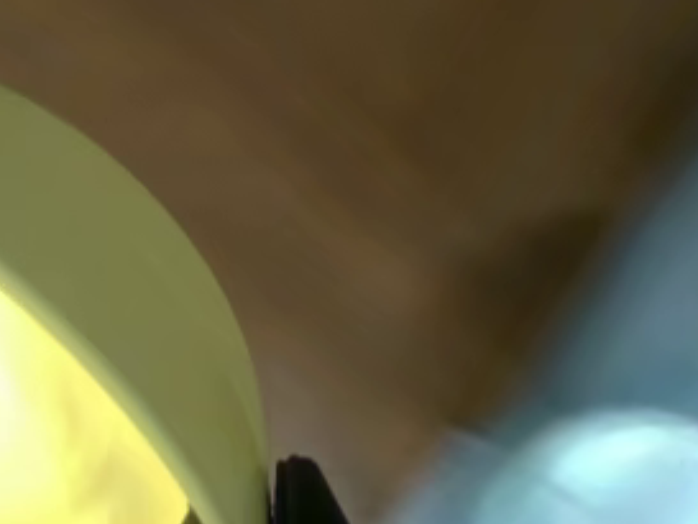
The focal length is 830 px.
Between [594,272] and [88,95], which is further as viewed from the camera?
[594,272]

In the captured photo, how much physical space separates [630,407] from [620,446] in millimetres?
18

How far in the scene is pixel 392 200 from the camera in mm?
336

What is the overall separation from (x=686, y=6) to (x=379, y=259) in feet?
0.560

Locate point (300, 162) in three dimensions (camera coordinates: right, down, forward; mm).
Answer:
(-20, -39, 323)

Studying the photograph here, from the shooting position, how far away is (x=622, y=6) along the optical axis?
1.150 feet

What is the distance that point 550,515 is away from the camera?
14.90 inches

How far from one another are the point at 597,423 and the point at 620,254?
0.073 metres

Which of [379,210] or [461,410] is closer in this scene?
[379,210]

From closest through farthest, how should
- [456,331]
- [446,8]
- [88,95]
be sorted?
[88,95]
[446,8]
[456,331]

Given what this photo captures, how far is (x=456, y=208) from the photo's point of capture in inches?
13.57

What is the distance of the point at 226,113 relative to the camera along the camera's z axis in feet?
1.021

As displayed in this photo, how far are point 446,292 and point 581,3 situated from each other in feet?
0.431

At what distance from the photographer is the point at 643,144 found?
36.4cm

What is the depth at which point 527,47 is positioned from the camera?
0.342 meters

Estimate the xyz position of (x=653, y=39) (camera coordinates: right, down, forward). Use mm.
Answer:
(128, -94, 357)

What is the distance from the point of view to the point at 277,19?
0.311 m

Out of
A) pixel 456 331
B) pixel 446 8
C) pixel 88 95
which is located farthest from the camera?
pixel 456 331

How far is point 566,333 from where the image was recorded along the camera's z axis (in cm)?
36.8

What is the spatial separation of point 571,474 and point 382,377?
9.8 cm

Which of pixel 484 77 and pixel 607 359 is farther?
pixel 607 359

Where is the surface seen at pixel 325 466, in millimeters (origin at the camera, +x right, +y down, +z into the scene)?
(-10, 83, 347)

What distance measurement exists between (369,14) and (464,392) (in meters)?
0.161
